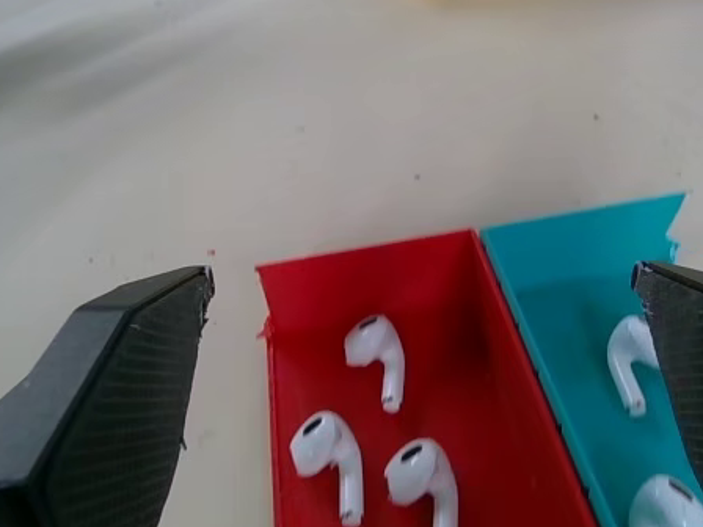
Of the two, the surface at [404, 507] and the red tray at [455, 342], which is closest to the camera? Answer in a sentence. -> The surface at [404, 507] is nearer the lens.
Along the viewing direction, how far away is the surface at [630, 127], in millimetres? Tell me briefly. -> About 273 millimetres.
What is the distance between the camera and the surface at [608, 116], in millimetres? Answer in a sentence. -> That's 280 millimetres.
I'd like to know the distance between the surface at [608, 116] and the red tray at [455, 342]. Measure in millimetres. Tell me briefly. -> Roughly 150 millimetres in a straight line.
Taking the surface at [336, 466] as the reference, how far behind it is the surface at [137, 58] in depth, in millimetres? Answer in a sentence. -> Depth difference is 206 millimetres.
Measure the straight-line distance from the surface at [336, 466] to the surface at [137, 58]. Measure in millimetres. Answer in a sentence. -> It's about 303 millimetres.
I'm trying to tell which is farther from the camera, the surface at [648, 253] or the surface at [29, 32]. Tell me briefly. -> the surface at [29, 32]
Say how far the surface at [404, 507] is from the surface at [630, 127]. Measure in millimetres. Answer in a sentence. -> They're about 201 millimetres apart.
